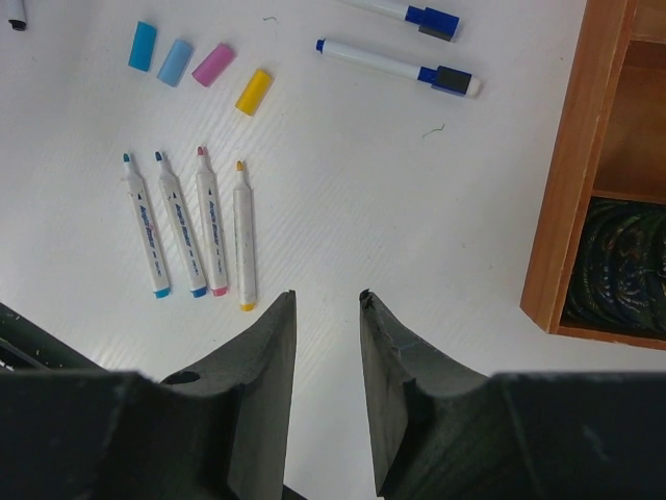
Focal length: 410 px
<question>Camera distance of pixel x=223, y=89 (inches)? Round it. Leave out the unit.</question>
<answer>11</answer>
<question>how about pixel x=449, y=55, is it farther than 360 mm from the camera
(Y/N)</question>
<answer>N</answer>
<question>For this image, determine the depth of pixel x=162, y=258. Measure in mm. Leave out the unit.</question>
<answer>315</answer>
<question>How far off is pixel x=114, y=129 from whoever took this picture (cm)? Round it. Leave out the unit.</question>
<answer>30</answer>
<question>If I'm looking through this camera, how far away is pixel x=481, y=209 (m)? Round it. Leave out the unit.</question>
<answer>0.29</answer>
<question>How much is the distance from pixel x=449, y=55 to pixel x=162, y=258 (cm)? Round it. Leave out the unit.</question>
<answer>25</answer>
